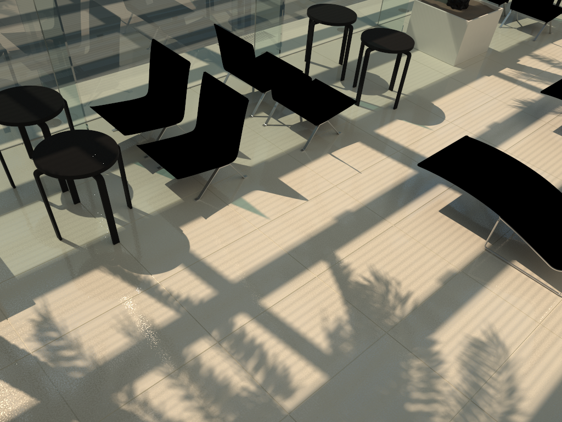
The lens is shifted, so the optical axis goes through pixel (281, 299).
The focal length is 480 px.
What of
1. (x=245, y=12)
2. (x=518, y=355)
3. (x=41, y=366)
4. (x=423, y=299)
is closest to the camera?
(x=41, y=366)

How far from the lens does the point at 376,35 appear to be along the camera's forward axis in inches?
239

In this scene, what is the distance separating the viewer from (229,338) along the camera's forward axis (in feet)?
12.6

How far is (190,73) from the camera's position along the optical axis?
6.28 m

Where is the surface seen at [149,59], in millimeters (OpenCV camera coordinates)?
(-1588, -2890, 5755)

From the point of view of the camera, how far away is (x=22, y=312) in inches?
152

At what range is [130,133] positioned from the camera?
4998 millimetres

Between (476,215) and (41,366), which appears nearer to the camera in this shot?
(41,366)

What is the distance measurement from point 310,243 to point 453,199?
1813 millimetres

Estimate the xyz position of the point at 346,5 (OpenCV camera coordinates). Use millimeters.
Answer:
(1028, -4611, 7504)

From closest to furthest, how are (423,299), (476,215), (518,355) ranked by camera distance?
(518,355)
(423,299)
(476,215)

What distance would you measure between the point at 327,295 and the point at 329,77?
4166mm

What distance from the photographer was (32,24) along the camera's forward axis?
4.69 meters

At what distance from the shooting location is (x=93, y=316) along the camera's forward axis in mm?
3879

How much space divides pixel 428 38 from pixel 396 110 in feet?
6.79

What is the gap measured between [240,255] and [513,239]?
2796 millimetres

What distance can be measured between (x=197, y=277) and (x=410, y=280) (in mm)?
1940

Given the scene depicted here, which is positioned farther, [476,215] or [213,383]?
[476,215]

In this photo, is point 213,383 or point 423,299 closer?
point 213,383

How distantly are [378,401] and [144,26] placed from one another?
4.89 metres

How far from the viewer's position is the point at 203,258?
4392 mm

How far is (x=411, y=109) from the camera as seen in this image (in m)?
6.49

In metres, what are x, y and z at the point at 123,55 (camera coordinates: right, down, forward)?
(-1.81, -2.82, 5.51)
